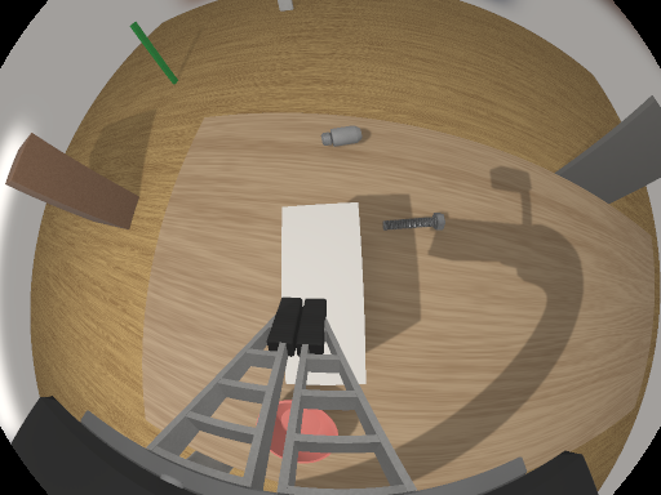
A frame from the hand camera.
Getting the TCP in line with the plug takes 2.0 centimeters right and 8.4 centimeters up.
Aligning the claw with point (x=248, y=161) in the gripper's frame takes 11.2 centimeters left and 5.4 centimeters up.
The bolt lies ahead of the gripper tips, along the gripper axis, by 16.4 centimeters.
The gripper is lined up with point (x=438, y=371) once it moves 13.8 centimeters right and 16.4 centimeters down.
